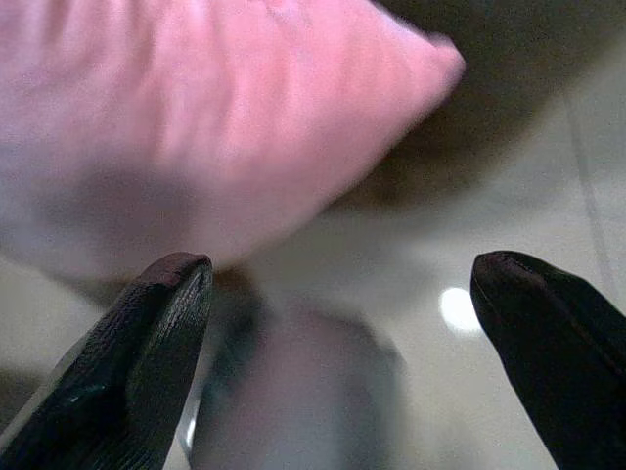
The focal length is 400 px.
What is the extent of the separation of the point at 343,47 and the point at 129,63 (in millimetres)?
95

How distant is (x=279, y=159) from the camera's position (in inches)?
7.38

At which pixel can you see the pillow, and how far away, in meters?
(196, 127), 0.168 meters

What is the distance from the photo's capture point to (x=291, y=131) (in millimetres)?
184

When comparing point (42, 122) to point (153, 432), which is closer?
point (153, 432)

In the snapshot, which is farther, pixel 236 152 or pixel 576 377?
pixel 236 152

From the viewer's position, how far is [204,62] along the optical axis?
0.539 ft

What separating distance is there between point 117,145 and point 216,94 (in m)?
0.046

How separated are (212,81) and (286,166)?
1.98 inches

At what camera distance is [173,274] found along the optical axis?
0.082m

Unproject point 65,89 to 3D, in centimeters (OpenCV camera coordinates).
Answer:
(-9.2, -5.3, 14.8)

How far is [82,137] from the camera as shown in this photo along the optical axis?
16.0 cm

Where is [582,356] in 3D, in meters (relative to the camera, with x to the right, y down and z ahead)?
(0.044, 0.021, 0.065)

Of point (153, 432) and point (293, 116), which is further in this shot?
point (293, 116)

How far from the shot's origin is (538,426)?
3.10 inches

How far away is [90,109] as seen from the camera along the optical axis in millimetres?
154

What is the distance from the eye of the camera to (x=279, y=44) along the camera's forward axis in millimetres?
177

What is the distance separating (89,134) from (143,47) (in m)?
0.041
